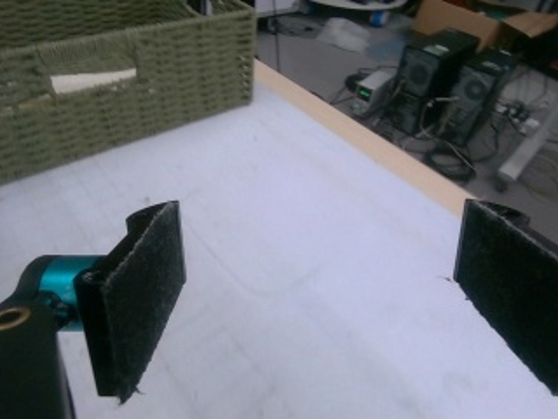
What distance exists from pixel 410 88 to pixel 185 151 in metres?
1.41

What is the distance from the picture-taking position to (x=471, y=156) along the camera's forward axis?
165.4 cm

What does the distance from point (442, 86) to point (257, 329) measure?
1.62m

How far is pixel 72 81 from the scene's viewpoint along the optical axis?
1.165 feet

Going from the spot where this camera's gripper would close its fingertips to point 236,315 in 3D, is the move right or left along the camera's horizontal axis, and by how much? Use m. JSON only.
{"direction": "left", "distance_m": 0.042}

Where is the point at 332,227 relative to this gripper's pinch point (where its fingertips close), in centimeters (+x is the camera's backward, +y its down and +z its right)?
(-25.9, 1.2, 4.3)

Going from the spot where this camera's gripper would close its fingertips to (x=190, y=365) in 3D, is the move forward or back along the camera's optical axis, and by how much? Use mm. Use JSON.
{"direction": "forward", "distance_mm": 153}

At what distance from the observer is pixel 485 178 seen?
1.55m

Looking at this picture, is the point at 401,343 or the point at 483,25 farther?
the point at 483,25

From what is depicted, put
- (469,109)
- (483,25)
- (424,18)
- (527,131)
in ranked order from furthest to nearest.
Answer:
1. (424,18)
2. (483,25)
3. (527,131)
4. (469,109)

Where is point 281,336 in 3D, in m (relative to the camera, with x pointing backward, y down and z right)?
(-0.288, 0.096, 0.002)

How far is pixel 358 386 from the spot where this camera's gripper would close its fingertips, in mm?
200

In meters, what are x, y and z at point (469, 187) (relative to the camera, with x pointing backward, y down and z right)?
(-1.495, -0.086, 0.757)

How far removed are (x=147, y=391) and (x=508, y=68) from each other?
176.9 cm

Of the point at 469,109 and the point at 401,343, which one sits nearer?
the point at 401,343

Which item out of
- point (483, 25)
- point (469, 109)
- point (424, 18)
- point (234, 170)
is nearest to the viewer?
point (234, 170)

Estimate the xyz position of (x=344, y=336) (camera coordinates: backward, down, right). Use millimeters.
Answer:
(-293, 98, 51)

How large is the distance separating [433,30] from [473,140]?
103.2 cm

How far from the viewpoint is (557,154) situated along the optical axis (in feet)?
5.71

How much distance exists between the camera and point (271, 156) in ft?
1.45

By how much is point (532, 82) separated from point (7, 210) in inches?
107.14

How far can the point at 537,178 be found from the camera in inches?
62.58

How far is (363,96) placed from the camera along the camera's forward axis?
1.69m

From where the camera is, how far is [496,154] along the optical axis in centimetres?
169.1

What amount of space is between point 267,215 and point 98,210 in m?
0.16

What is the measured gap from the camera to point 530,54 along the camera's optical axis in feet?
7.89

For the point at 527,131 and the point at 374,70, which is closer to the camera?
the point at 527,131
